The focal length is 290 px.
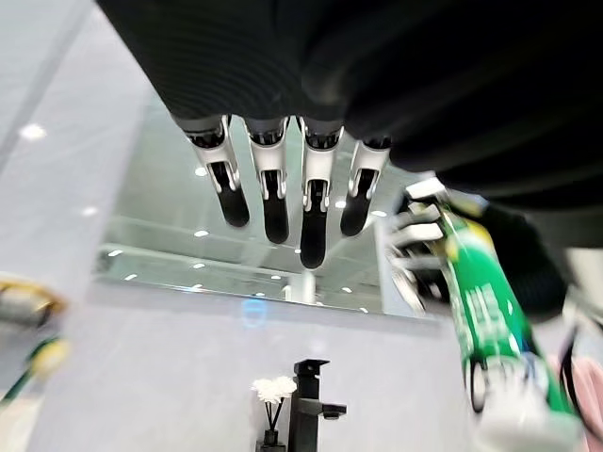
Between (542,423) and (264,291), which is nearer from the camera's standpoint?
(542,423)

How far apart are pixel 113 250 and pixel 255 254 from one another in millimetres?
268

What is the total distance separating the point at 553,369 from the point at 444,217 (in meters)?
0.131

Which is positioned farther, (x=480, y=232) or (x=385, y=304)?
(x=385, y=304)

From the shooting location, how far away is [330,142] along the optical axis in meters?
0.117

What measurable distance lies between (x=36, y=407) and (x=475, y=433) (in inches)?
22.68

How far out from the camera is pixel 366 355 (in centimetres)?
64.6

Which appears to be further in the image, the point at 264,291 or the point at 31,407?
the point at 264,291

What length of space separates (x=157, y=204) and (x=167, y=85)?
0.622m

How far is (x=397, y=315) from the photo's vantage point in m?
0.709

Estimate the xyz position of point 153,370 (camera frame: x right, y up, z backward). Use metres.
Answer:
(-0.263, -0.217, -0.502)

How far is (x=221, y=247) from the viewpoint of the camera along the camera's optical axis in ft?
2.082

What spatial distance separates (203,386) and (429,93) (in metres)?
0.579

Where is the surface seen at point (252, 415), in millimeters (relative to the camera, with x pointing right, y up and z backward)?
(-100, -309, -527)

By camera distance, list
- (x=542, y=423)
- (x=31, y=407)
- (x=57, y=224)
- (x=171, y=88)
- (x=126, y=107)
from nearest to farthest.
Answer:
(x=171, y=88), (x=542, y=423), (x=31, y=407), (x=57, y=224), (x=126, y=107)

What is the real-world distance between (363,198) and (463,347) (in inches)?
5.24

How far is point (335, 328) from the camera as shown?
0.651m

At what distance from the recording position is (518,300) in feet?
0.744

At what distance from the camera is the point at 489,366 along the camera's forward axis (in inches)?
7.40

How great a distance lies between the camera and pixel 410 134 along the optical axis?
7.4 centimetres

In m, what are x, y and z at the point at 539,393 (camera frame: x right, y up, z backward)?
(0.138, -0.089, -0.175)

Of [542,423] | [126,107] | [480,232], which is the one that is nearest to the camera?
[542,423]

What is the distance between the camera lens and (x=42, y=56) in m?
0.626
